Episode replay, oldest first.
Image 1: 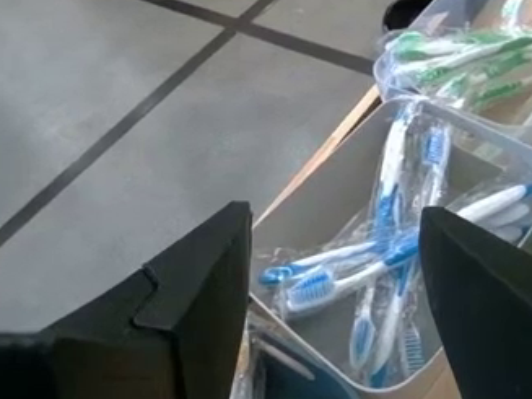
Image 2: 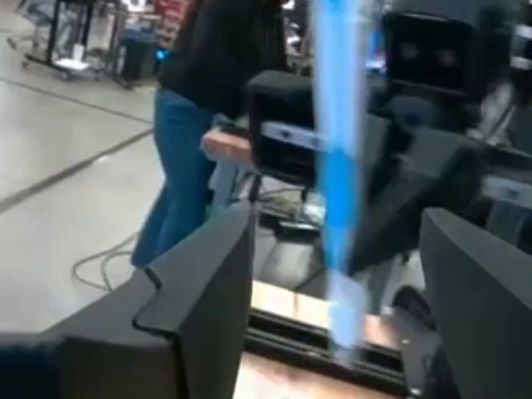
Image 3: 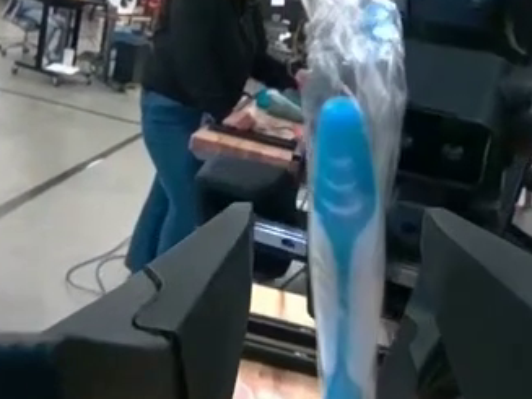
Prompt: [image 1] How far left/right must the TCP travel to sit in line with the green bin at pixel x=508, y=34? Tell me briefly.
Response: 17.8 cm right or so.

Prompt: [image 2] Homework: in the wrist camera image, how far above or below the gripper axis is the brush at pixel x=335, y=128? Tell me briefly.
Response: 0.3 cm up in the tool frame.

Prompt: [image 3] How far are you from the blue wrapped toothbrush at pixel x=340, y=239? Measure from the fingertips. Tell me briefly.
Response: 1.4 cm from the fingertips.

